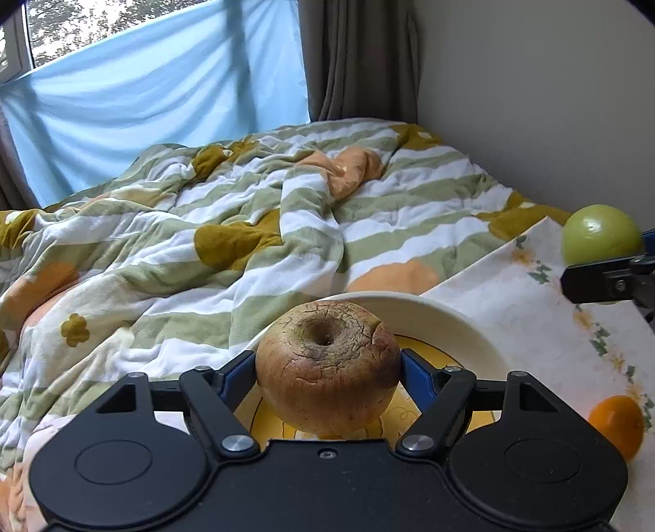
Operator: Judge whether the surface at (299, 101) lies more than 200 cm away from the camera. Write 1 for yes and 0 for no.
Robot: 0
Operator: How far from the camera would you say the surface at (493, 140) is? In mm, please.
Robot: ~796 mm
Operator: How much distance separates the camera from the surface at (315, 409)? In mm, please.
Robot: ~114 mm
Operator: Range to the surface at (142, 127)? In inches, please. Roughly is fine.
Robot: ~37 in
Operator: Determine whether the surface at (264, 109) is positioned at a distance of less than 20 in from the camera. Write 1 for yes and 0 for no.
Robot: 0
